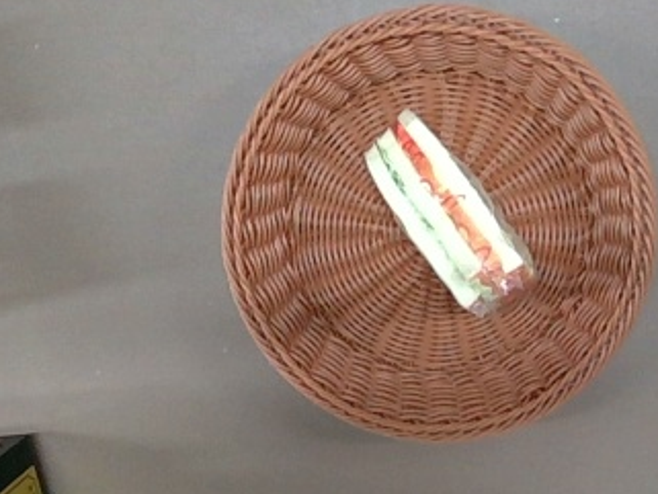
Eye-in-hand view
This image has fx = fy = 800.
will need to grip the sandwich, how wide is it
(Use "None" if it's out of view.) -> ~54 millimeters
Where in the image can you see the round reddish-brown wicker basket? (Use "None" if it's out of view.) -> (300,267)
